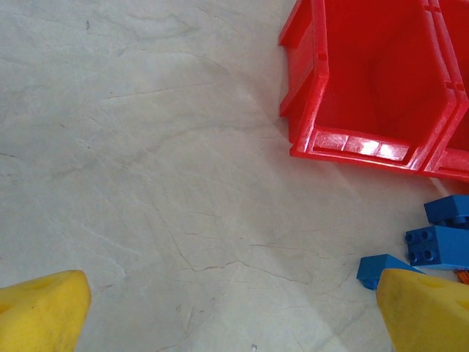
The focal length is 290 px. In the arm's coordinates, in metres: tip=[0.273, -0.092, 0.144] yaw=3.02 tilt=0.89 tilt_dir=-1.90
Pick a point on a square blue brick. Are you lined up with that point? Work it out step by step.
Square blue brick: at (371, 267)
Going straight down, the gripper lands at: (187, 295)
Error right in the image ~ 0.144 m
Error up in the image ~ 0.020 m
Image right, in the arm's axes = (cos(yaw), sin(yaw)) = (cos(3.02), sin(3.02)) = (-0.993, 0.121)
Image up, in the arm's axes = (-sin(yaw), cos(yaw)) = (-0.121, -0.993)
Move = error right * image right + error up * image up = 0.144 * (-0.993, 0.121) + 0.020 * (-0.121, -0.993) = (-0.145, -0.002) m
New position = tip + move = (0.273, -0.092) + (-0.145, -0.002) = (0.128, -0.094) m
Length of the move = sqrt((-0.145)**2 + (-0.002)**2) = 0.145 m
Lined up (within 0.02 m)? 0.145 >= 0.02, so no
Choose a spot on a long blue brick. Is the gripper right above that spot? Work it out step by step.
Long blue brick: at (437, 247)
Going straight down, the gripper lands at: (187, 295)
Error right in the image ~ 0.196 m
Error up in the image ~ 0.035 m
Image right, in the arm's axes = (cos(yaw), sin(yaw)) = (cos(3.02), sin(3.02)) = (-0.993, 0.121)
Image up, in the arm's axes = (-sin(yaw), cos(yaw)) = (-0.121, -0.993)
Move = error right * image right + error up * image up = 0.196 * (-0.993, 0.121) + 0.035 * (-0.121, -0.993) = (-0.199, -0.011) m
New position = tip + move = (0.273, -0.092) + (-0.199, -0.011) = (0.074, -0.103) m
Length of the move = sqrt((-0.199)**2 + (-0.011)**2) = 0.199 m
Lined up (within 0.02 m)? 0.199 >= 0.02, so no
